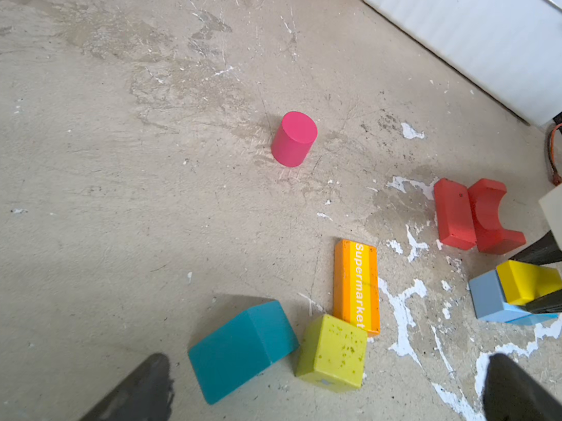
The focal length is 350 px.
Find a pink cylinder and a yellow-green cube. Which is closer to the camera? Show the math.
Pink cylinder: pixel (293, 139), depth: about 25.8 cm
Yellow-green cube: pixel (331, 352), depth: about 19.1 cm
Depths: 19.1 < 25.8
Closer: yellow-green cube
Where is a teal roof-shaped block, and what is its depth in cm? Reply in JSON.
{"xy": [239, 351], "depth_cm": 18.1}
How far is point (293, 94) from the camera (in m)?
0.328
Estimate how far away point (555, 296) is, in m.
0.240
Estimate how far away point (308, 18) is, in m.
0.403
